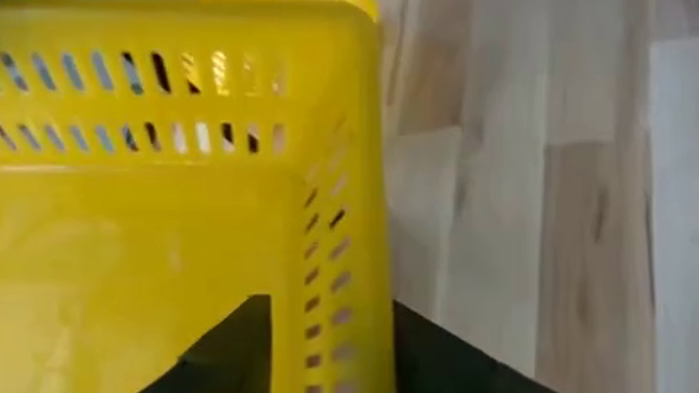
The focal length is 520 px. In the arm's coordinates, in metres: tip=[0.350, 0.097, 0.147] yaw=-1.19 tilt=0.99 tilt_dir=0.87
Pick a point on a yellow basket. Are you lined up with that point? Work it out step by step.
Yellow basket: at (39, 208)
Spot straight below the gripper: (330, 322)
Offset right in the picture ≈ -0.085 m
Offset up in the picture ≈ 0.045 m
Picture right, in the arm's axes = (cos(yaw), sin(yaw)) = (cos(-1.19), sin(-1.19)) = (0.372, -0.928)
Picture up, in the arm's axes = (-sin(yaw), cos(yaw)) = (0.928, 0.372)
Move = offset right × picture right + offset up × picture up = -0.085 × (0.372, -0.928) + 0.045 × (0.928, 0.372) = (0.010, 0.096) m
Target = tip + move = (0.350, 0.097) + (0.010, 0.096) = (0.360, 0.193) m
Distance to move = √(0.010² + 0.096²) = 0.097 m
Lined up (within 0.02 m)? 0.097 ≥ 0.02, so no
